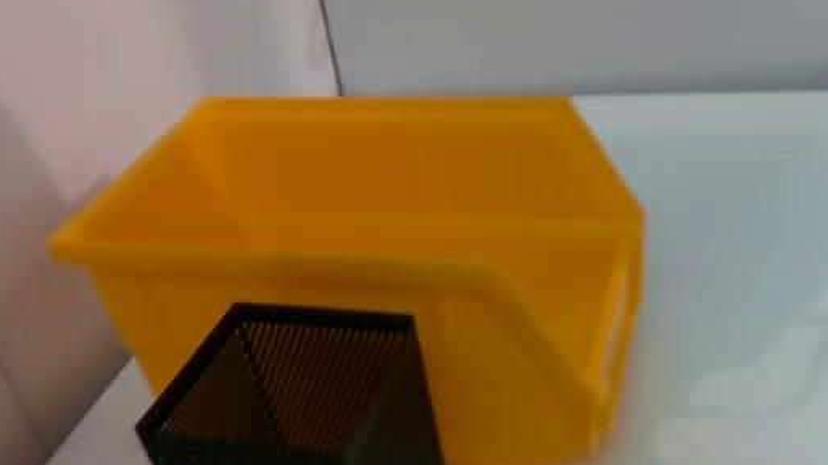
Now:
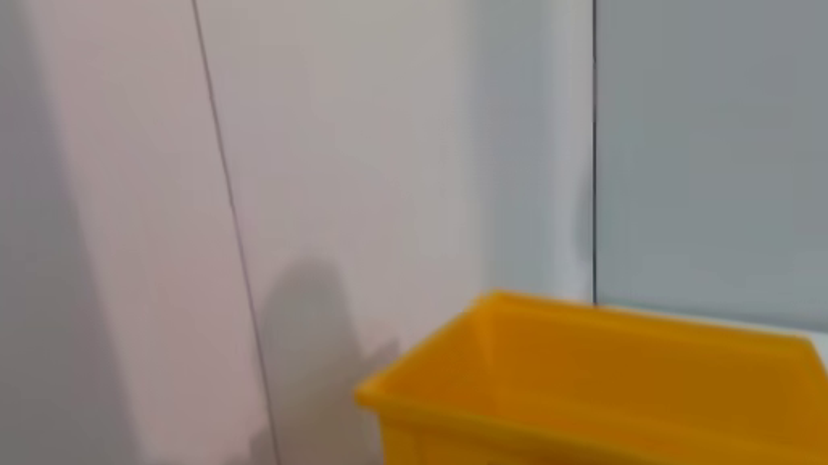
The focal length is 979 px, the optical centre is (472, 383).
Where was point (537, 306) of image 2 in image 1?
[259, 104]
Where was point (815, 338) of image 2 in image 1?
[579, 98]
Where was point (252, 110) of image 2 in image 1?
out of view
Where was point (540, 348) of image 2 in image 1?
[275, 154]
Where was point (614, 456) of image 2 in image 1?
[371, 263]
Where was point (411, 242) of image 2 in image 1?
[94, 50]
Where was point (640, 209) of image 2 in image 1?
out of view
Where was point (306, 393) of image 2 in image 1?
[2, 256]
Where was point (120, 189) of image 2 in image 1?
out of view
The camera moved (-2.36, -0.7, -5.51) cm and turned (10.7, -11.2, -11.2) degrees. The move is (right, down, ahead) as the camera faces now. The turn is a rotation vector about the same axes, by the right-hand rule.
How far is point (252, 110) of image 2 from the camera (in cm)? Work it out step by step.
In image 1: out of view, so can't triangulate
Depth by eye ≈ 47.8 cm
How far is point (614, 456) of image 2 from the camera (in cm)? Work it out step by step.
In image 1: (371, 263)
Lens distortion: small
Corrected for the turn = (371, 263) rotated by (-10.7, 11.2, 11.2) degrees = (570, 447)
Parallax in x = 570 - 614 = -44 px
Pixels from centre = 570 - 472 = 98 px
Depth = (focal length × move right - pixels from centre × move ahead) / parallax = (979 × (-2.36) - 98 × (-5.51)) / (-44) = (-2310.44 - (-539.98)) / (-44) = -1770.46 / (-44) = 40.2 cm
